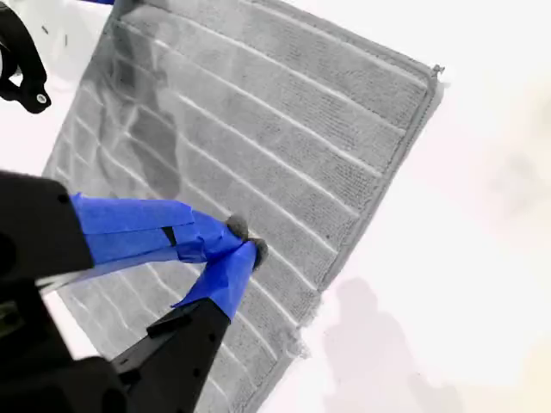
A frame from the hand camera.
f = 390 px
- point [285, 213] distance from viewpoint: 0.231 m.
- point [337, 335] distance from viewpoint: 0.214 m.
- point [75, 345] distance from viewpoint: 0.352 m.
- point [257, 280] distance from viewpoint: 0.243 m.
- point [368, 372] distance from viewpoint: 0.204 m.
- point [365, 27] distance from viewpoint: 0.204 m.
